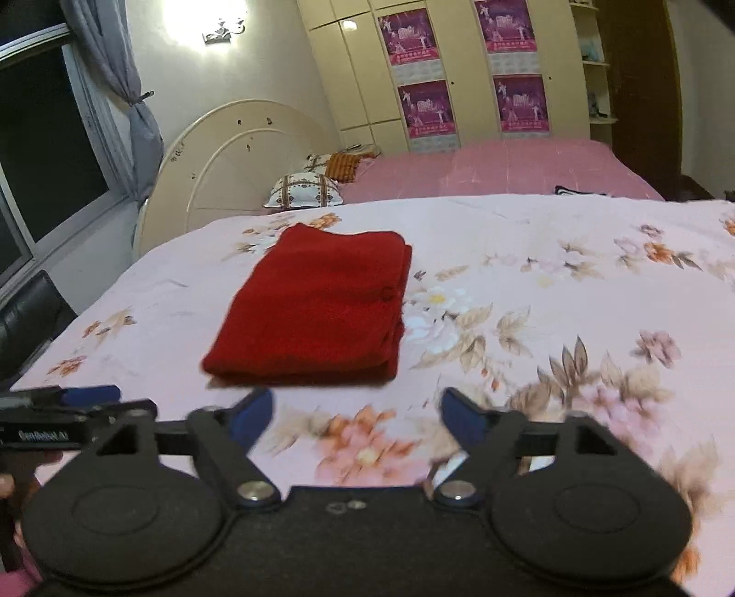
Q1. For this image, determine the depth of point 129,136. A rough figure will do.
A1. 1.07 meters.

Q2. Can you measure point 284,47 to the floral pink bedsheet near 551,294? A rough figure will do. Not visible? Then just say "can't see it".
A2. 2.58 meters.

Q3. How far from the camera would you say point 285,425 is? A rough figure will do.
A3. 0.28 meters.

